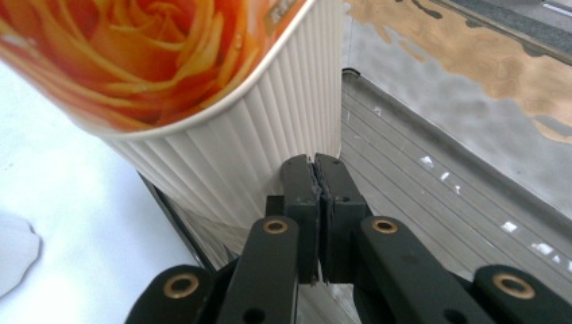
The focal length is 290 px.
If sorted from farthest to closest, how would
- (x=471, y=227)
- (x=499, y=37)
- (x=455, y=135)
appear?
(x=455, y=135)
(x=471, y=227)
(x=499, y=37)

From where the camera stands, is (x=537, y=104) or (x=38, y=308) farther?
(x=38, y=308)

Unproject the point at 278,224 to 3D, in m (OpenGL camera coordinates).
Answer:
(-0.002, -0.016, -0.072)

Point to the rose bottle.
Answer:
(223, 155)

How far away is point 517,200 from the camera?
162 millimetres

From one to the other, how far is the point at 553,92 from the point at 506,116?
2.5 centimetres

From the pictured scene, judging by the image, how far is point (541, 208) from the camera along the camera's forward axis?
15.8cm

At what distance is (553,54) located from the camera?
4.55 inches

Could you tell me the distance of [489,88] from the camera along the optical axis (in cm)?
14.5

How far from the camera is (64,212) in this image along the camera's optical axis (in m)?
0.19

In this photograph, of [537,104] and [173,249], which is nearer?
[537,104]

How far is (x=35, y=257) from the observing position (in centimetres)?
17.4

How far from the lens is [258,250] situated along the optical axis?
62mm

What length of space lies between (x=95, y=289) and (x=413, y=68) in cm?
22.5

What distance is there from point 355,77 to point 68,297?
0.753ft

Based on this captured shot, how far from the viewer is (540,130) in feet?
0.45

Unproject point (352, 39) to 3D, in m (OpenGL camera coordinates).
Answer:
(0.047, 0.085, -0.203)
